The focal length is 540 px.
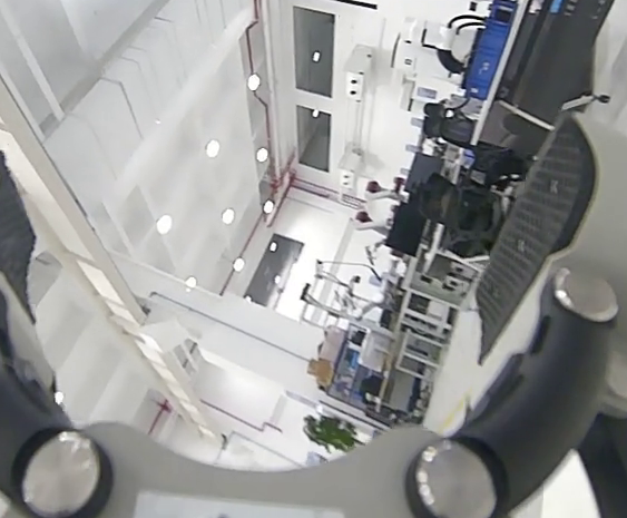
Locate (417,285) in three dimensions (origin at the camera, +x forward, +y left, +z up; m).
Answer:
(5.510, -1.019, -0.203)

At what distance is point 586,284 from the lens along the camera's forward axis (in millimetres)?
83

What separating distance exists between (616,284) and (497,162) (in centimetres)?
506.1

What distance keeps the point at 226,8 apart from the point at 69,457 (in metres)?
5.00

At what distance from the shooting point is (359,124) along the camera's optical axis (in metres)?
6.12

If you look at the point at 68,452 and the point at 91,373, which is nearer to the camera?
the point at 68,452

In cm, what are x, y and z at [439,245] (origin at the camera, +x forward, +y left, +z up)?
(512.5, -116.4, 16.3)

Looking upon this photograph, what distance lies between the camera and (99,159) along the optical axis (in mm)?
3931

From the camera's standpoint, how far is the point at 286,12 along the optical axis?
570.4 centimetres

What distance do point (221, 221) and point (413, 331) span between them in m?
2.40

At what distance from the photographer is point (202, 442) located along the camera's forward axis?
22.912 feet

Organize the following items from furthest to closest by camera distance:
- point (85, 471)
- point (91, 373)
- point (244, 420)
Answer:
point (244, 420) → point (91, 373) → point (85, 471)

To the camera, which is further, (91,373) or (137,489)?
(91,373)

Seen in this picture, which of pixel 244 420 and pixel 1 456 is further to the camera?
pixel 244 420

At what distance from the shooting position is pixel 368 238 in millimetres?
6362

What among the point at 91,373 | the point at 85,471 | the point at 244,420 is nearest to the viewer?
the point at 85,471

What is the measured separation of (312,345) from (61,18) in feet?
12.15

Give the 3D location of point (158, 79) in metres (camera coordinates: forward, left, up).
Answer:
(4.111, 1.221, 1.457)

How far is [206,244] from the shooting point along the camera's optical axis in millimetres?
6323

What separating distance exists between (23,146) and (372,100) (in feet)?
13.03

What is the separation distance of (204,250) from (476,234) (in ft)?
9.81

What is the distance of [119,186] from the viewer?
174.05 inches

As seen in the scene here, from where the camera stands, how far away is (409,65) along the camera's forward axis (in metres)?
4.43
